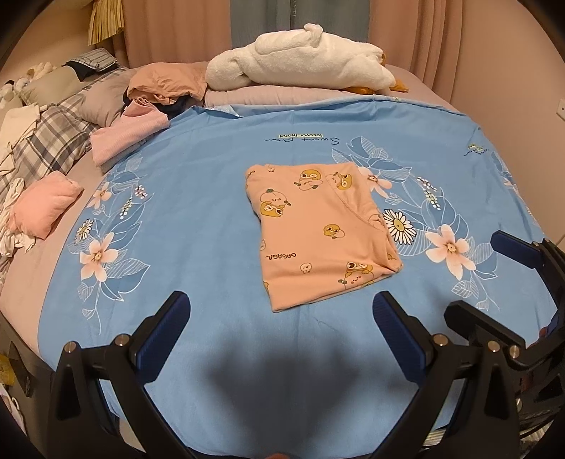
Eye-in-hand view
**distance from the white plush goose seen at <301, 58> to the blue floral sheet seen at <198, 197>?**
Around 18.4 inches.

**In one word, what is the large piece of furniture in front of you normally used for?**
Sleeping

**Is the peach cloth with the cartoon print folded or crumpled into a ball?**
It is folded into a flat, roughly rectangular shape.

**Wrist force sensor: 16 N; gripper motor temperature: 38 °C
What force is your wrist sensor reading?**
My wrist force sensor is reading 16 N.

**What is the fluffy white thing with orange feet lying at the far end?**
A plush toy

